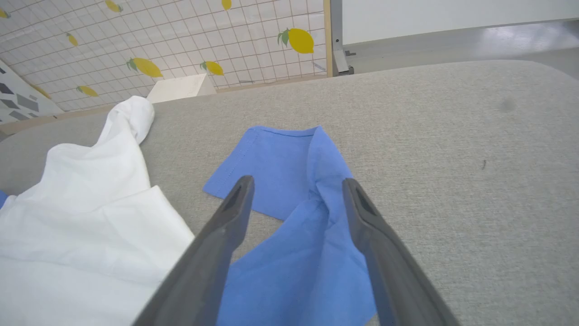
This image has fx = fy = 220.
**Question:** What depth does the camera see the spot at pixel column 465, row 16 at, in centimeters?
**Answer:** Approximately 78 centimeters.

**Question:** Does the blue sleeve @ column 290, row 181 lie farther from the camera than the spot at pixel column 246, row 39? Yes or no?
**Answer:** No.

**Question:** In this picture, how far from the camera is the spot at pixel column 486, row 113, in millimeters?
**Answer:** Approximately 240 millimeters.

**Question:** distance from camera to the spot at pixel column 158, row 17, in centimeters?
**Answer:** Approximately 66 centimeters.

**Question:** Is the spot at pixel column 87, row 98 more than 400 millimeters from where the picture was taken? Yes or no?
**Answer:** Yes.

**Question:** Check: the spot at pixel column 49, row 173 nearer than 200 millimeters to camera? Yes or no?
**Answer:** No.

